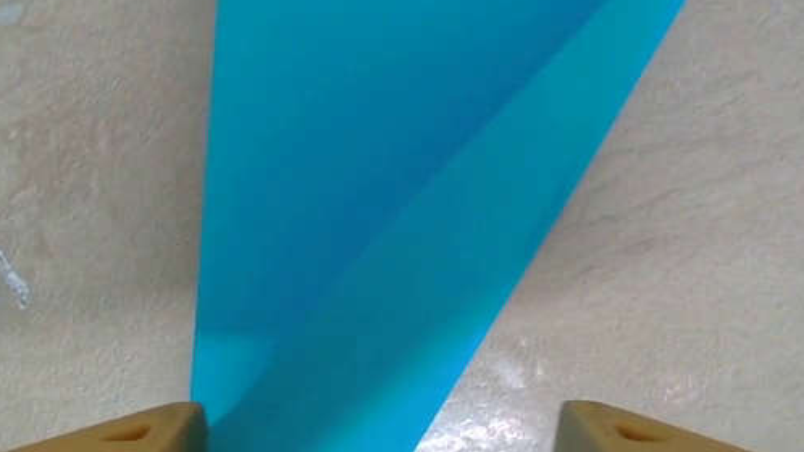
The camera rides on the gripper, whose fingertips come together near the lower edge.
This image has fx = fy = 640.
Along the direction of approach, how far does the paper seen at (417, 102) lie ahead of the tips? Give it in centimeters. 4.0 cm or so.
